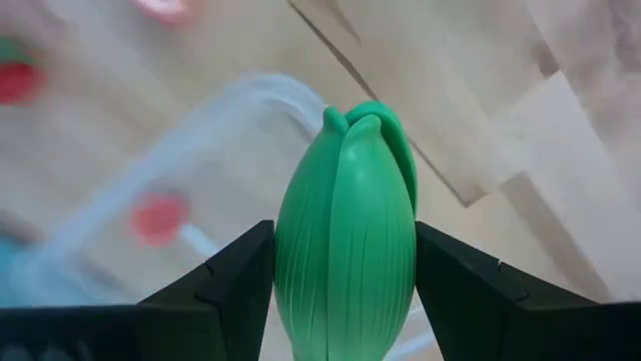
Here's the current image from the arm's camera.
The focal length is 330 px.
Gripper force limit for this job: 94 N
> Could you estimate how far the spot at (161, 122) is from the camera in centimeters?
21.2 centimetres
> At what distance from the camera does the green pod-shaped vegetable at pixel (348, 236) appear in centimeters?
8.6 centimetres
> What's the depth of the spot at (310, 97) in this frame in centimeters?
20.2 centimetres
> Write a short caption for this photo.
Gripper lifting a green toy vegetable
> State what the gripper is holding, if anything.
A green, leafy-looking toy vegetable
> Check if the spot at (270, 166) is closer to camera than the spot at (391, 242). Answer yes or no.
no
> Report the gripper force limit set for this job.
The gripper force limit is 94 N.
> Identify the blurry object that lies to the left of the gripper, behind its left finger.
It is a clear plastic container, seen out of focus.
